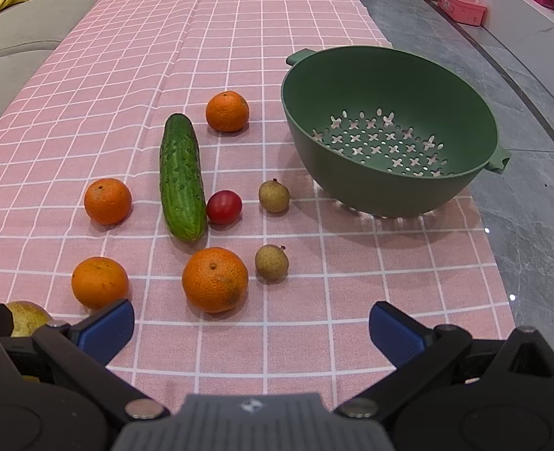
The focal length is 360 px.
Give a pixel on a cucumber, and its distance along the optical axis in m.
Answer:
(182,181), 0.297 m

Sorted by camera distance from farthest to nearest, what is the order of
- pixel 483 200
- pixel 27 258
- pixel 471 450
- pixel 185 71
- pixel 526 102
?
pixel 526 102 → pixel 483 200 → pixel 185 71 → pixel 27 258 → pixel 471 450

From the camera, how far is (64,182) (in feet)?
1.14

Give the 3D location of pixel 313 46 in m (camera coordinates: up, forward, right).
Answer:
(0.275, 0.516, 0.060)

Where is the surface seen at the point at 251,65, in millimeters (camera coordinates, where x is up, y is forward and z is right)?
(224, 478, -33)

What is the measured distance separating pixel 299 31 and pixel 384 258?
1.422 ft

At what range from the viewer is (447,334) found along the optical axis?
0.280 ft

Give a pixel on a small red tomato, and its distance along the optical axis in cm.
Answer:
(224, 207), 30.0 cm

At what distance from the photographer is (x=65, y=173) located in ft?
1.17

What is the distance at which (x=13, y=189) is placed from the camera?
13.60 inches

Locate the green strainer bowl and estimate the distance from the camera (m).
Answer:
[390, 108], 0.389 m

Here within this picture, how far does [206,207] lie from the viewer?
0.30m

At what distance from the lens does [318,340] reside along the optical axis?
0.25 meters

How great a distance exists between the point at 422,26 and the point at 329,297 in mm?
1793

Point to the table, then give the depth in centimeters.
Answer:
(258, 35), 54.0 centimeters

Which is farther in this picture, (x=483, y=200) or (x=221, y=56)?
(x=483, y=200)

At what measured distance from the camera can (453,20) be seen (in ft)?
5.38

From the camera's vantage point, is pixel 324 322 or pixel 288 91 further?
pixel 288 91

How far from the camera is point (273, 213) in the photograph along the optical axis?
0.32 m

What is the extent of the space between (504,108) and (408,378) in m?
1.43

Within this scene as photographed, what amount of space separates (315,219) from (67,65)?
1.715 feet
